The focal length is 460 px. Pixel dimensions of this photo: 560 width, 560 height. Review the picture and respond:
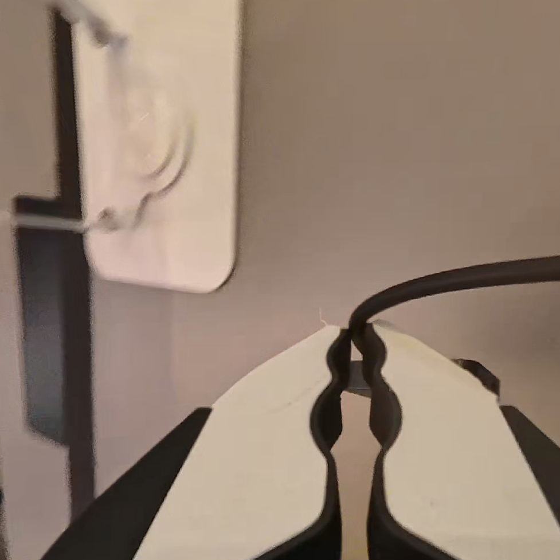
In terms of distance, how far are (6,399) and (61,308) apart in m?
0.168

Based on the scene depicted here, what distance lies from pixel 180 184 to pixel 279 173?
9.1cm

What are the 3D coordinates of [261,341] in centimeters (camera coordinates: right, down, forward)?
(-1.2, 5.1, 36.0)

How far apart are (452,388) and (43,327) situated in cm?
51.5

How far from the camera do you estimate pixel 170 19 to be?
39.4 centimetres

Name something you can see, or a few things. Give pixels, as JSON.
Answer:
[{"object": "thin black cable", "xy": [552, 271]}]

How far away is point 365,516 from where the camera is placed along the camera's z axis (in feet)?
1.011

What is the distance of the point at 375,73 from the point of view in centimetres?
30.2

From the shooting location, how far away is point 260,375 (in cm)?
10.4

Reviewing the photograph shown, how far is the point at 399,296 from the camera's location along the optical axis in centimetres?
11.9

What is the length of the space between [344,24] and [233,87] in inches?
3.50

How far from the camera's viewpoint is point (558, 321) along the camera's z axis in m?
0.235

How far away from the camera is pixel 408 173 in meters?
0.289

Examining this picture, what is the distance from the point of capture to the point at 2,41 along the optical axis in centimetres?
52.5

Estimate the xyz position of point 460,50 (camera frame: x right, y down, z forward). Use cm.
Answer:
(10.3, -12.4, 27.1)
